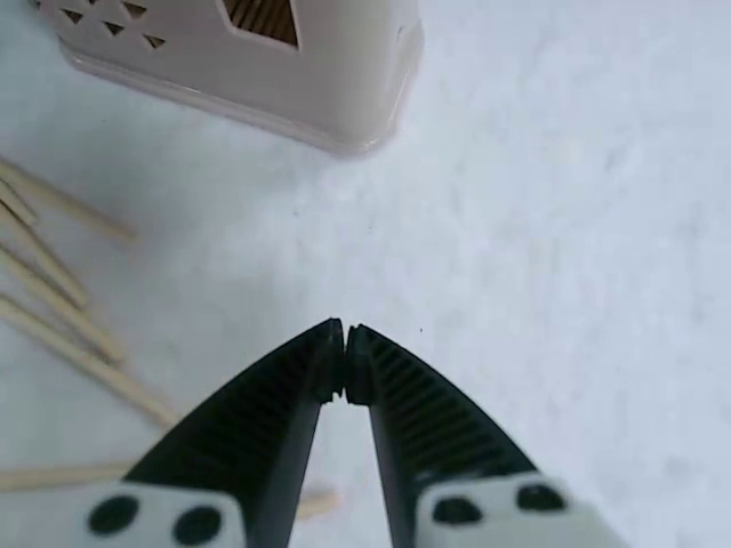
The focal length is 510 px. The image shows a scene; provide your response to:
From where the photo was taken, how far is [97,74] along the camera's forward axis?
218 millimetres

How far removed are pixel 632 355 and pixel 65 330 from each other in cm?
21.2

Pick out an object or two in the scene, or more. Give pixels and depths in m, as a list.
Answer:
- basket [252,58]: 0.168 m

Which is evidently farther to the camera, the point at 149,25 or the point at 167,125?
the point at 167,125

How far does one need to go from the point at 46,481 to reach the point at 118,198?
0.108 m

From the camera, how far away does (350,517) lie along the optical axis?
180 millimetres

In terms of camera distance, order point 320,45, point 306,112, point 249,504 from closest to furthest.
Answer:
point 249,504
point 320,45
point 306,112

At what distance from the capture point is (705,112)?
213 millimetres

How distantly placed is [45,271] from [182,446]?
0.149m

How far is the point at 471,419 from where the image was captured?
0.321 ft

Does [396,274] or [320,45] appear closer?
[320,45]

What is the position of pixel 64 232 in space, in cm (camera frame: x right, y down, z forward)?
(-12.3, -1.7, 20.4)

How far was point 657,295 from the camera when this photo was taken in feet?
0.645

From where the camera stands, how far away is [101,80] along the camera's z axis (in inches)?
8.61

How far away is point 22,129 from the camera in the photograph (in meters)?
0.214

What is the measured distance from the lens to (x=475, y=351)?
0.193 meters

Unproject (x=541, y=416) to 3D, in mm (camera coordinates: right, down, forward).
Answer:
(60, 51, 188)

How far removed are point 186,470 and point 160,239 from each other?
0.139 m
